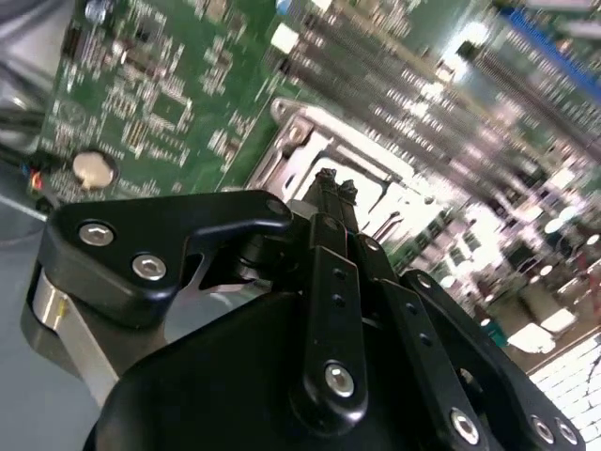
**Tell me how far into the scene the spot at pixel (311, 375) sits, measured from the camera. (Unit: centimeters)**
About 6cm.

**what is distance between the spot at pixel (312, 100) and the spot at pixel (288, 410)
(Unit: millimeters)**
About 144mm.

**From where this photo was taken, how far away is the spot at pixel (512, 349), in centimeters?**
About 24cm.

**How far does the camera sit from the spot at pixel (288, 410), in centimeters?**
About 6cm.

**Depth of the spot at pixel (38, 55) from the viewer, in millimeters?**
About 181mm.

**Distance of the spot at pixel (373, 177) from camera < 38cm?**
Yes.

